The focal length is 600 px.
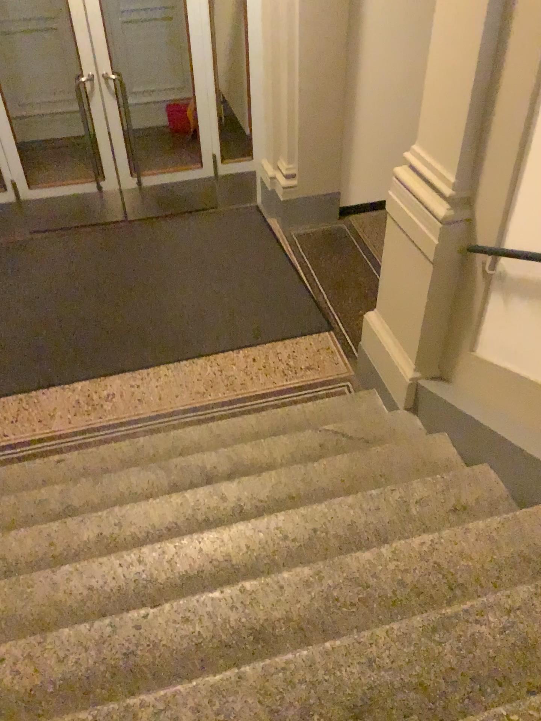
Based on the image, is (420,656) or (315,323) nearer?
(420,656)

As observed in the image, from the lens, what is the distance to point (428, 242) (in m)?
2.73

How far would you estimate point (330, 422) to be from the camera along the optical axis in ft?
10.6

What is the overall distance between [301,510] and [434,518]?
1.72ft

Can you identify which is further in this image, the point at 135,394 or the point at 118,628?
the point at 135,394

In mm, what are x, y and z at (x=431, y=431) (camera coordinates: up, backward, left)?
(-388, -2975, -804)

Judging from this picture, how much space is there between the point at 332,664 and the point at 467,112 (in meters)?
1.99

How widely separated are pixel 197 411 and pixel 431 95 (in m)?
2.12

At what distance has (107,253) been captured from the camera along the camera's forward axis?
499cm

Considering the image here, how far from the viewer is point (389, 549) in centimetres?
208

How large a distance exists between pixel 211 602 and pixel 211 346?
7.67 feet

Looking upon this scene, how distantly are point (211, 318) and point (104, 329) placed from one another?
76cm

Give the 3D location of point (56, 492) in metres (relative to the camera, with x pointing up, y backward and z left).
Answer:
(-0.68, -2.89, 1.03)

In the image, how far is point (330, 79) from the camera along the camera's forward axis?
4695mm

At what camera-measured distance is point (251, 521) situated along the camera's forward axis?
2434 millimetres

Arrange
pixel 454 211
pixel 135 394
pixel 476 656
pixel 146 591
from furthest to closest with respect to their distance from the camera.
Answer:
pixel 135 394, pixel 454 211, pixel 146 591, pixel 476 656

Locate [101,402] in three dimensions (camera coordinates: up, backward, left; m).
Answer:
(-0.31, -3.73, 1.05)

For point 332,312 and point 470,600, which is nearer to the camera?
point 470,600

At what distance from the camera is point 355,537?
2279 mm

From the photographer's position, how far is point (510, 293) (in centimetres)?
246

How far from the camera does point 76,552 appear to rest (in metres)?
2.40

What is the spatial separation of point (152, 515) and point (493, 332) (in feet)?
5.50

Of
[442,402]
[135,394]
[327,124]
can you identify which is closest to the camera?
[442,402]
